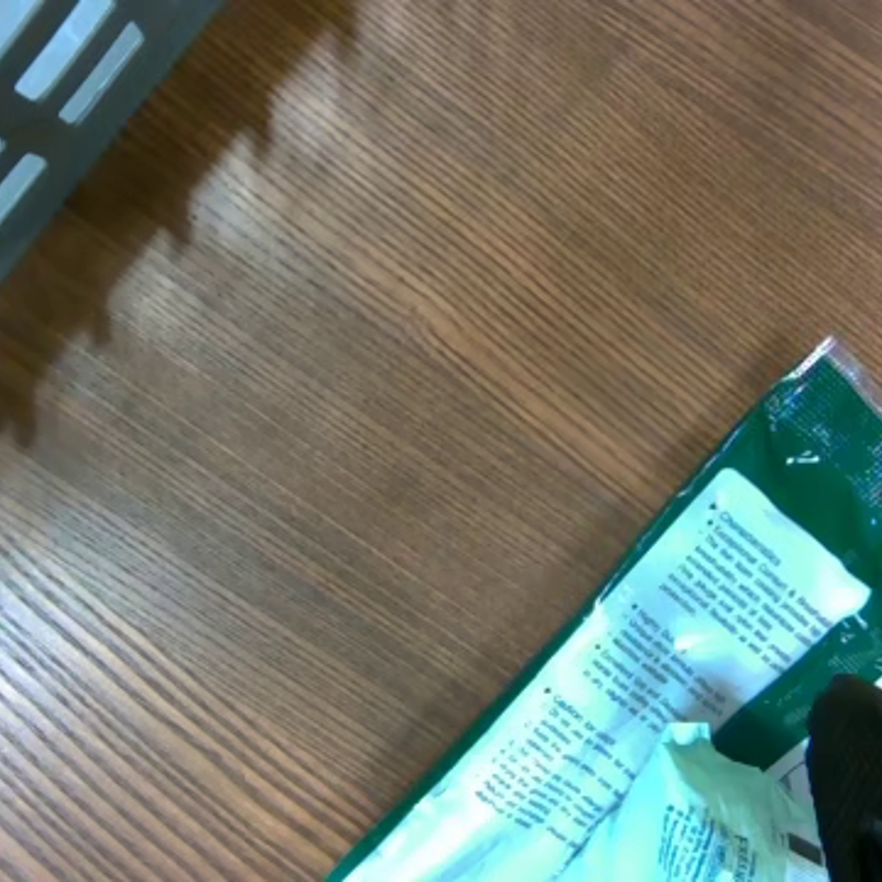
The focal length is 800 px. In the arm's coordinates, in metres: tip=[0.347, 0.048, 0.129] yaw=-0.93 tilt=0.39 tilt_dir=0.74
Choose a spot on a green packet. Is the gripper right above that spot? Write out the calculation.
Green packet: at (834, 559)
Going straight down, the gripper lands at: (421, 526)
Error right in the picture ≈ 0.115 m
Error up in the picture ≈ -0.006 m
Picture right, in the arm's axes = (cos(yaw), sin(yaw)) = (cos(-0.93), sin(-0.93)) = (0.598, -0.802)
Picture up, in the arm's axes = (-sin(yaw), cos(yaw)) = (0.802, 0.598)
Move = error right × picture right + error up × picture up = 0.115 × (0.598, -0.802) + (-0.006) × (0.802, 0.598) = (0.064, -0.096) m
Target = tip + move = (0.347, 0.048) + (0.064, -0.096) = (0.411, -0.048) m
Distance to move = √(0.064² + (-0.096)²) = 0.115 m
Lined up (within 0.02 m)? 0.115 ≥ 0.02, so no
